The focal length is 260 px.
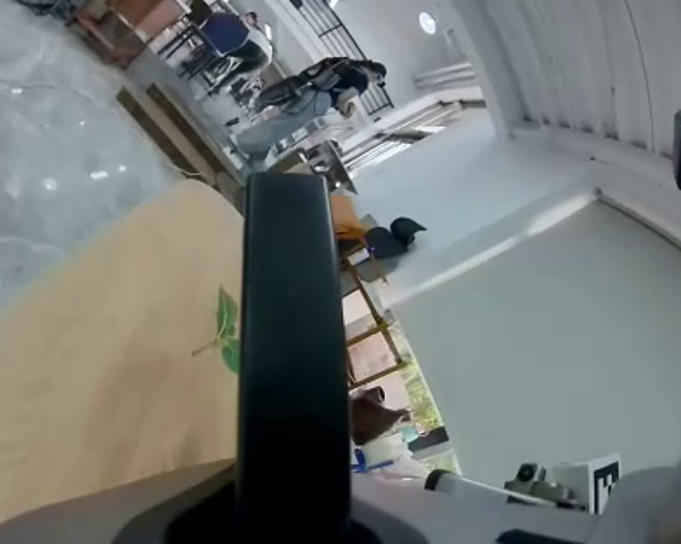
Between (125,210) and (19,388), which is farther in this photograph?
(125,210)

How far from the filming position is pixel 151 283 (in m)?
0.284

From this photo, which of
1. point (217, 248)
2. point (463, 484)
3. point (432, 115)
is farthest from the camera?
point (432, 115)

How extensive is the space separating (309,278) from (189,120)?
2348 mm

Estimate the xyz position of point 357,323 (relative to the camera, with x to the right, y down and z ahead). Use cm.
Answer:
(10.5, 28.8, 152.4)

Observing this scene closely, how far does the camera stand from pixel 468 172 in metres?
2.357

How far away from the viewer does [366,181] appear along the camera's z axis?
3.380 m

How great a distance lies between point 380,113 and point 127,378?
8.269 meters

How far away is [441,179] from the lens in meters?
2.498

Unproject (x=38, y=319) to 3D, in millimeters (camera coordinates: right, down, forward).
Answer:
(-243, 26, 124)

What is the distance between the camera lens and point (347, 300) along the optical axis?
169.0cm

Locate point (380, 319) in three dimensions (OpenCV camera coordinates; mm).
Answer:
(146, 166, 959)

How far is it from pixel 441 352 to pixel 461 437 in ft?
1.526

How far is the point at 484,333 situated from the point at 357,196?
2.109m

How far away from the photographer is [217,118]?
242.7 centimetres

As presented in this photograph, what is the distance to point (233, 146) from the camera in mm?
2323

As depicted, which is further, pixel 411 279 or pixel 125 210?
pixel 411 279

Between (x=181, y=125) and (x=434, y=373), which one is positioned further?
(x=181, y=125)

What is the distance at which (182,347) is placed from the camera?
27.9cm

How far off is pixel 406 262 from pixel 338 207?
29.23 inches

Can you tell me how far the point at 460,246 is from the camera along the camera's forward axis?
1727 mm

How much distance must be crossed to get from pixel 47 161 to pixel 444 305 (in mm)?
2050

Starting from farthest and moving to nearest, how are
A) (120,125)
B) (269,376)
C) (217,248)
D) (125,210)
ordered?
(120,125) → (125,210) → (217,248) → (269,376)
